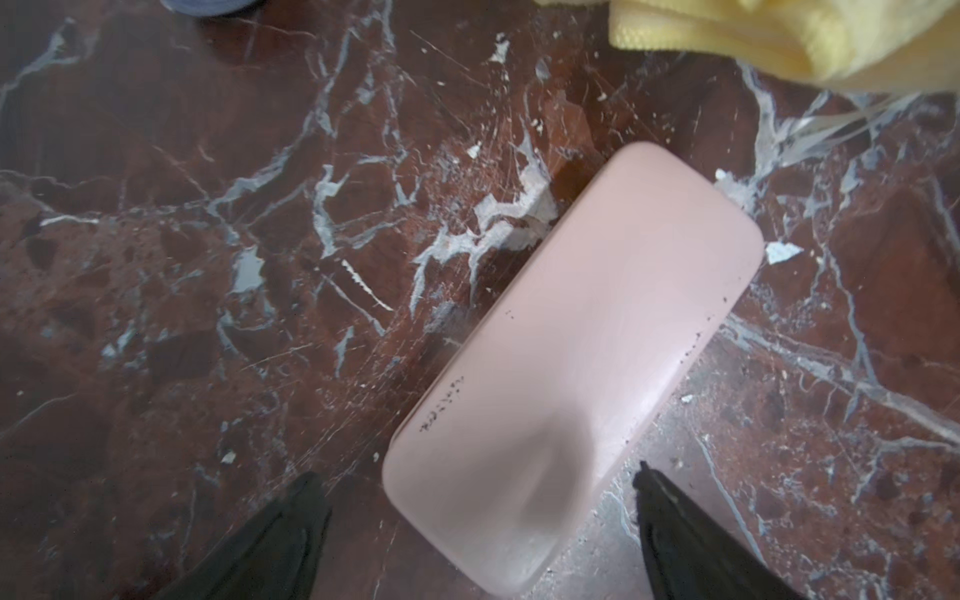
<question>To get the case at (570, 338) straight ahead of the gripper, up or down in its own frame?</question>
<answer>up</answer>
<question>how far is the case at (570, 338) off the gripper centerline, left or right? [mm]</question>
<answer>right by 33</answer>
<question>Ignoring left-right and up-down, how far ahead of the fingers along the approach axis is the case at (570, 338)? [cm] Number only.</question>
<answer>4.1</answer>
